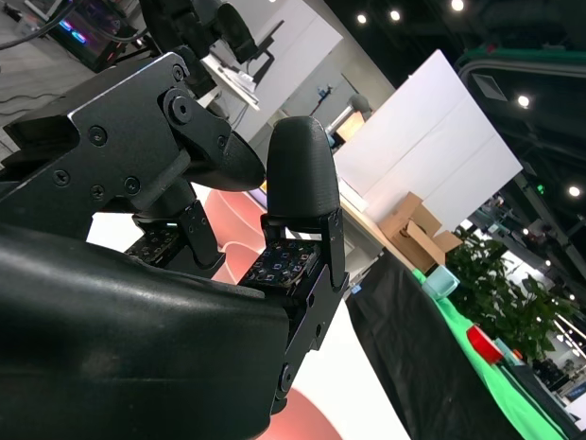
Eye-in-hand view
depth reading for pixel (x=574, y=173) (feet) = 14.5
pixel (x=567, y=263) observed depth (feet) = 17.0
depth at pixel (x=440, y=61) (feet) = 7.2
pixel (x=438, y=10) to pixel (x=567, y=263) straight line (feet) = 12.7
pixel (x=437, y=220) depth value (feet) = 7.9
